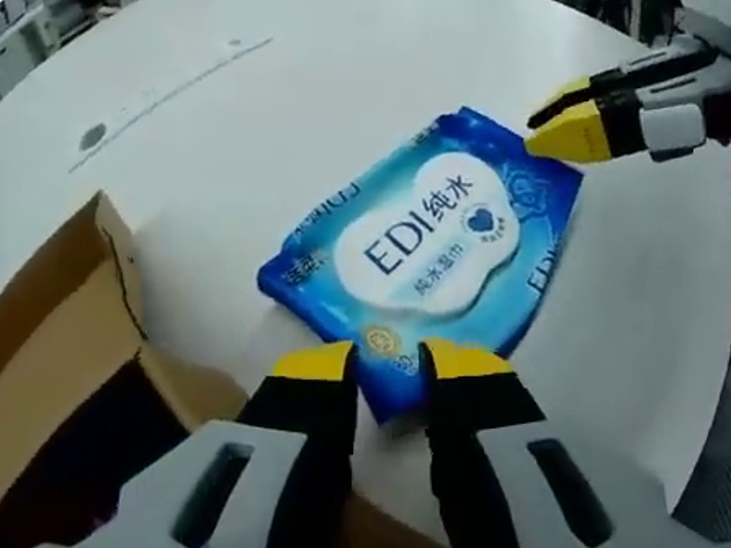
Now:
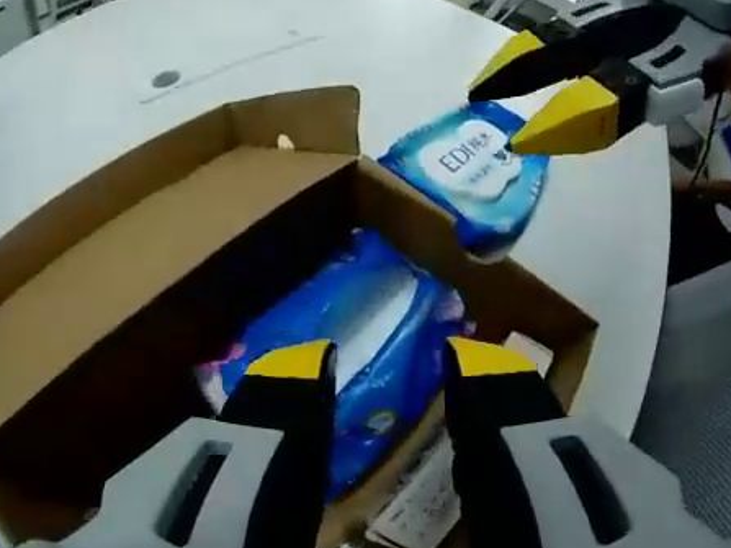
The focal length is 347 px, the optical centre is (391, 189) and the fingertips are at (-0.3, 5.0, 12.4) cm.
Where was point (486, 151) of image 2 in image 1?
[456, 216]
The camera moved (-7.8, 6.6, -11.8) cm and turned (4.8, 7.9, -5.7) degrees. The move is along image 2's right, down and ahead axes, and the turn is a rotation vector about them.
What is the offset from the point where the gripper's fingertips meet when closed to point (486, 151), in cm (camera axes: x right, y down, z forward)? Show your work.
Match in image 1: (456, 216)
Lens distortion: small
With the camera's turn undone = (456, 216) rotated by (-4.8, -7.9, 5.7) degrees = (403, 249)
Disparity in y = 249 - 151 = 98 px
Pixels from centre = 249 - 189 = 60 px
Depth = (focal length * move down - pixels from centre * move ahead) / disparity = (347 * 6.6 - 60 * (-11.8)) / 98 = (2290.2 - (-708)) / 98 = 2998.2 / 98 = 30.6 cm
Right of the camera ≈ 8.6 cm
Down from the camera ≈ -3.5 cm
Offset = (right, down, depth) - fingertips = (8.6, -3.5, 30.6) - (-0.3, 5.0, 12.4) = (8.9, -8.5, 18.2) cm
Is that point where the fingertips would close? no
